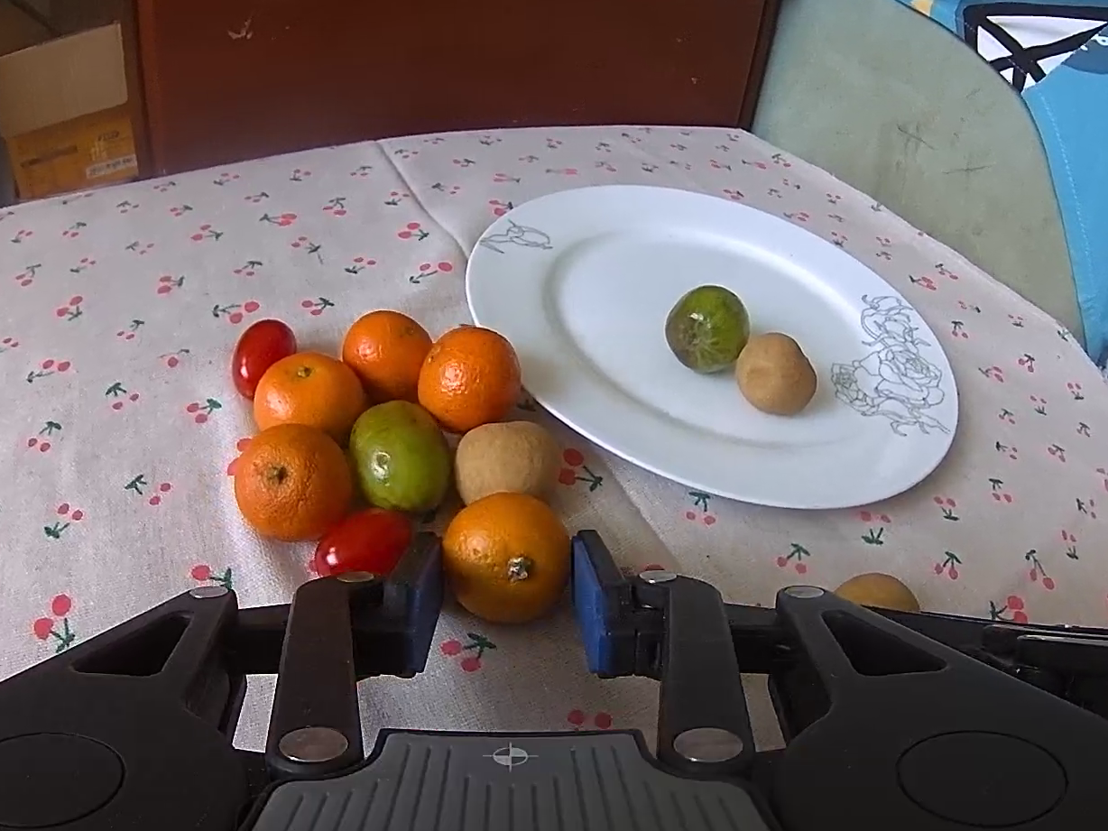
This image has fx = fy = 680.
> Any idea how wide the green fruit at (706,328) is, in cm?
2.9 centimeters, roughly.
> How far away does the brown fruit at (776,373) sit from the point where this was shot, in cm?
Looks like 20.9 centimeters.
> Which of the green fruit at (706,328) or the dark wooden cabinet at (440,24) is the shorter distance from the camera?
The green fruit, I think.
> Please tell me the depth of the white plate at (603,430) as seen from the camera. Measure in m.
Approximately 0.192 meters.
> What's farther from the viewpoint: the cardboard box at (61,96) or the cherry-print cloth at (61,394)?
My answer is the cardboard box.
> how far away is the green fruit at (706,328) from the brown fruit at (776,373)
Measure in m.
I get 0.028 meters.
